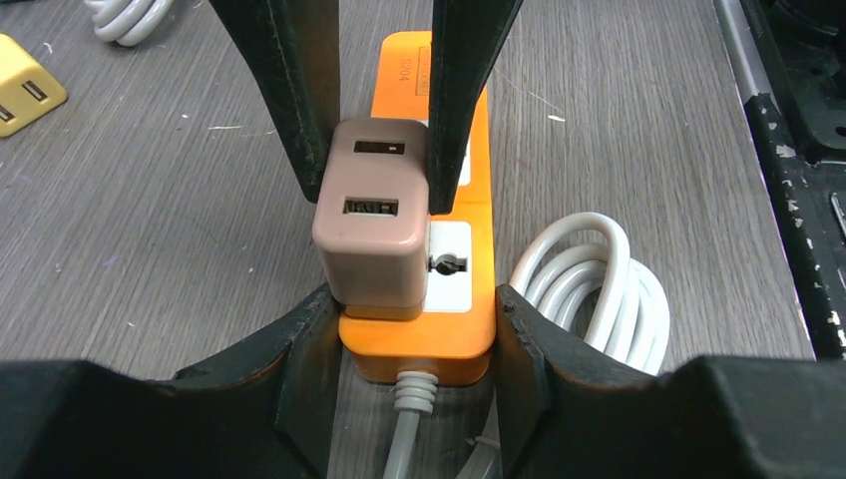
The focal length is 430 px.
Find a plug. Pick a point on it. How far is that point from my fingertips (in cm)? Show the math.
Where the fingertips would meet: at (415, 294), depth ≈ 14.9 cm
Plug: at (371, 215), depth ≈ 9.7 cm
Ahead = object depth − fingertip depth = 9.7 − 14.9 = -5.2 cm
Right of the fingertips ≈ -0.9 cm
Down from the fingertips ≈ -2.4 cm
Total distance = √(ahead² + right² + down²) = √((-5.2)² + (-0.9)² + (-2.4)²) = 5.8 cm
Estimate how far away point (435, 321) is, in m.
0.125
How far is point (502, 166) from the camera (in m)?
0.207
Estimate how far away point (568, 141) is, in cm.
21.3
